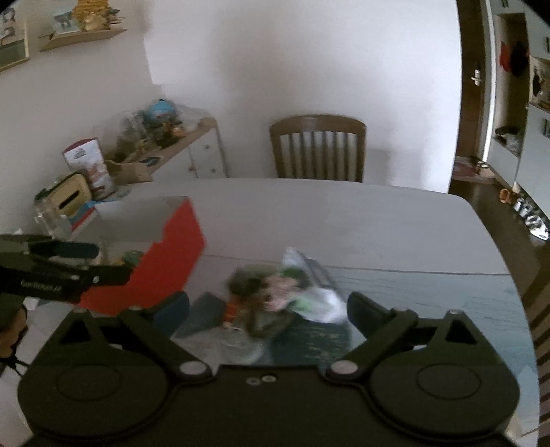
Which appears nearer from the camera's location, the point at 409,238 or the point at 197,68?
the point at 409,238

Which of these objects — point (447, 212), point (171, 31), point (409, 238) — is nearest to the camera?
point (409, 238)

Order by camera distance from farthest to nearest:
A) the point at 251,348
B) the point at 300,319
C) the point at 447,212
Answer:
1. the point at 447,212
2. the point at 300,319
3. the point at 251,348

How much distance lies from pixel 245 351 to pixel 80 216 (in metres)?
0.70

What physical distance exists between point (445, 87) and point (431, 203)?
33.73 inches

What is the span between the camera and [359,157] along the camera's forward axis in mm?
1110

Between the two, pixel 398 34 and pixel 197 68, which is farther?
pixel 197 68

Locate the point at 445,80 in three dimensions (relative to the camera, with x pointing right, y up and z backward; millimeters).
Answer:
(832, 725, -826)

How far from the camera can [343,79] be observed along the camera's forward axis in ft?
3.25

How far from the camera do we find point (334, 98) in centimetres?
106.5

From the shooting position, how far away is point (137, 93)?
42.69 inches

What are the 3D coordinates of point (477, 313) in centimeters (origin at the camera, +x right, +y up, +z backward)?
(31.4, -11.9, -27.6)

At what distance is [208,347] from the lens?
1.041ft

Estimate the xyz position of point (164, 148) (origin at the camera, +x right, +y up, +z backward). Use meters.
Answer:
(-0.474, 0.388, -1.040)

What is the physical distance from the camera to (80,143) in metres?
0.66

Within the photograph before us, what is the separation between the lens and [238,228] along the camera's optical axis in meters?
0.53

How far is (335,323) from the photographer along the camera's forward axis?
322 mm

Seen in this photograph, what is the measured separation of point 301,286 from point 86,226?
1.578 feet

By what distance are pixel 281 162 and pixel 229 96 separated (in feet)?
1.46

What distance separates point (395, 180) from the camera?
1.24m

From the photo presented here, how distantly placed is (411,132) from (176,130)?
45.25 inches

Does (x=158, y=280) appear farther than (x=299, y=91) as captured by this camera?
No

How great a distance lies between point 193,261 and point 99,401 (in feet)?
1.40
